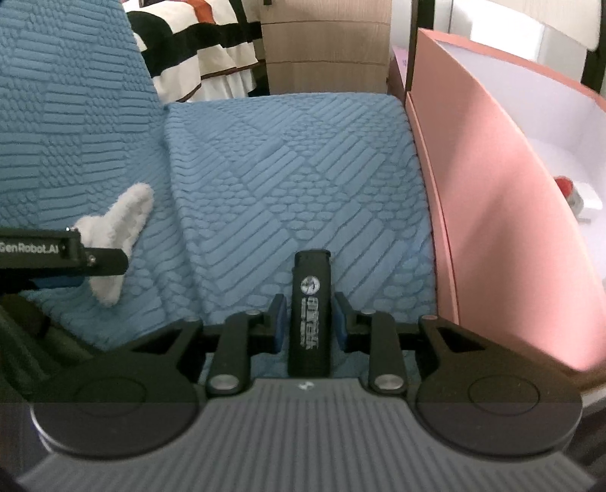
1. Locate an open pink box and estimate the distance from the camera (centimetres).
x=492, y=227, 10.7 centimetres
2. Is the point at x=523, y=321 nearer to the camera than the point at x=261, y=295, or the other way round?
the point at x=523, y=321
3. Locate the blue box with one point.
not found
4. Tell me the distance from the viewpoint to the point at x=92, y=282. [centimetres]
15.9 centimetres
